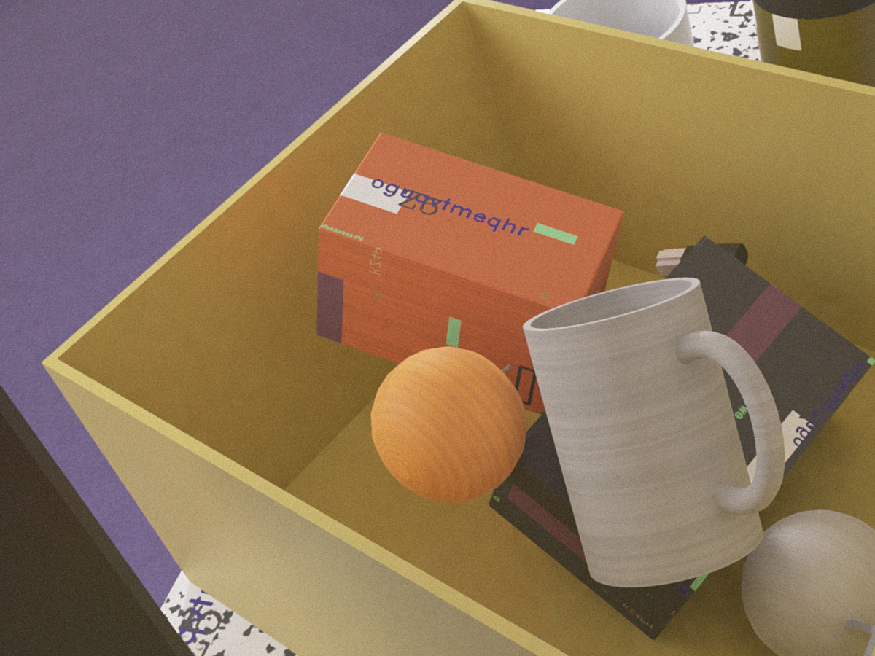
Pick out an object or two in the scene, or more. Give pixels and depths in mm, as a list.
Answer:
- box (454, 258): 642 mm

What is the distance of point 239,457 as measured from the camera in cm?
76.4

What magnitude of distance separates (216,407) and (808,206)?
309 mm

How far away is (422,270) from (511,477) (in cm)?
9.9

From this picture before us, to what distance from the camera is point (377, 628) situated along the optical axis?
585 millimetres

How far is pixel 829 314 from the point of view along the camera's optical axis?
75.1cm

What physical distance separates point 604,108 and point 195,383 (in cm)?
25.3

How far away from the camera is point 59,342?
7.636 feet

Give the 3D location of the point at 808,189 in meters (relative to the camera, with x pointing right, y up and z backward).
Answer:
(0.176, 0.066, -0.696)

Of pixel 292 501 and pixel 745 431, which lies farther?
pixel 745 431

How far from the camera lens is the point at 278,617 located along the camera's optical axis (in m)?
0.690

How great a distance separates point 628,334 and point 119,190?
2.162 m

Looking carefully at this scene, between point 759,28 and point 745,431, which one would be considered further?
point 759,28

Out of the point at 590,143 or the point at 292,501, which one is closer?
the point at 292,501

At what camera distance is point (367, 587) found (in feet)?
1.819

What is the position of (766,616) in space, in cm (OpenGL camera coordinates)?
(13.5, -11.9, -60.1)

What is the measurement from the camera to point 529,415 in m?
0.784

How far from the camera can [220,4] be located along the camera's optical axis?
2.975 m
